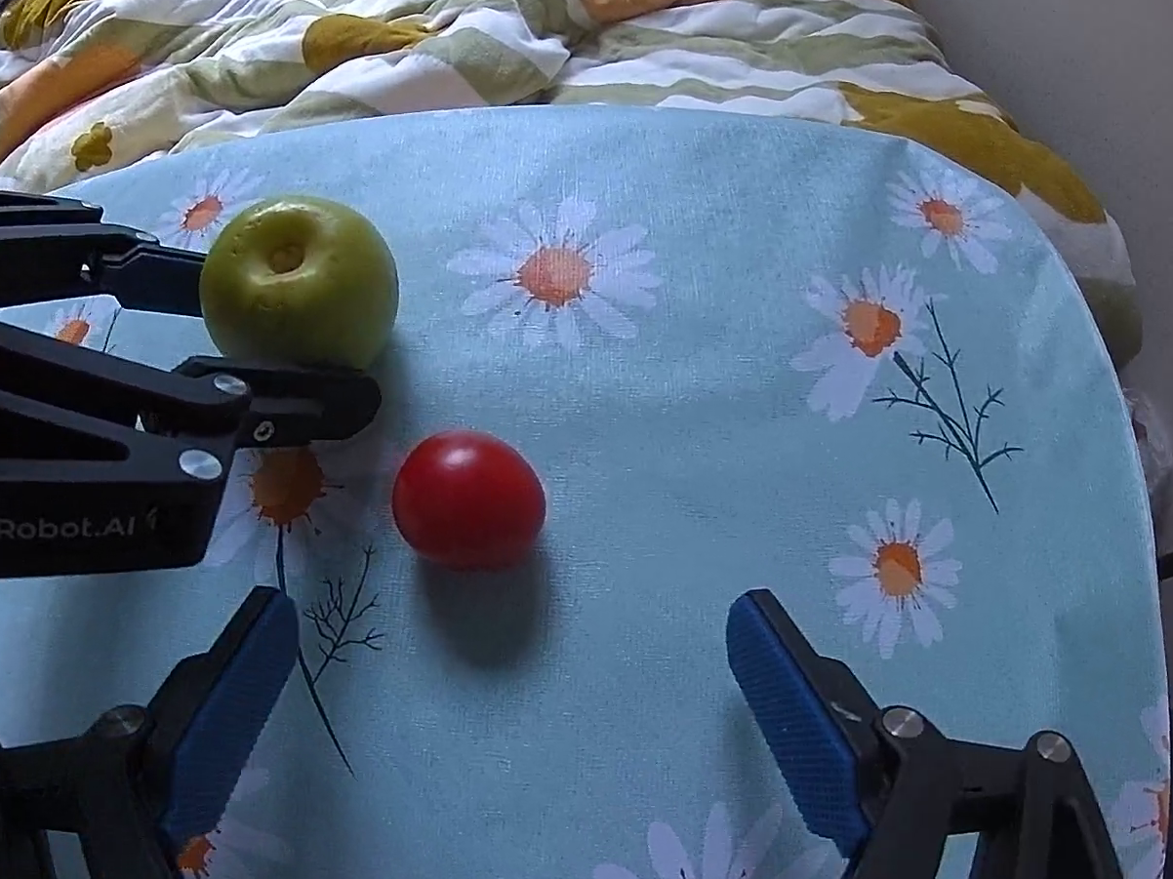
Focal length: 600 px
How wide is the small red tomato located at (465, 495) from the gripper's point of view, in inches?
approximately 1.3 in

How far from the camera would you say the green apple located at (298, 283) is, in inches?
approximately 5.0 in

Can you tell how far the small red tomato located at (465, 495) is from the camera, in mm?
approximately 124 mm

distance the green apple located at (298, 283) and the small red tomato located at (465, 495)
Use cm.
approximately 6.1 cm

